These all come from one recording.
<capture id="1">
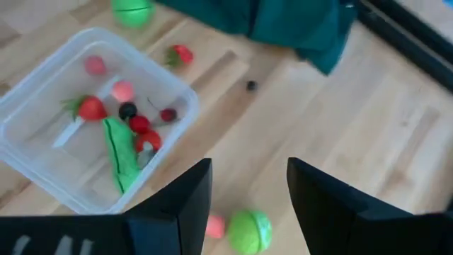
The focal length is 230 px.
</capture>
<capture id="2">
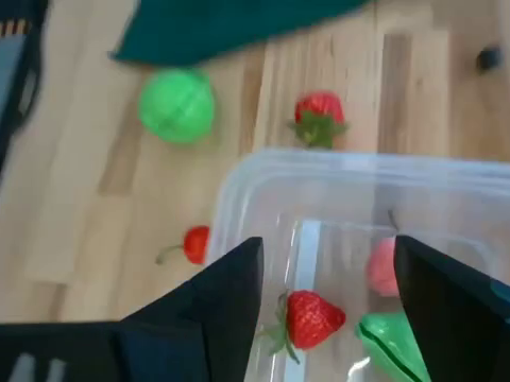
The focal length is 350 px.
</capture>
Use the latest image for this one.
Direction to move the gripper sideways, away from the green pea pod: left.
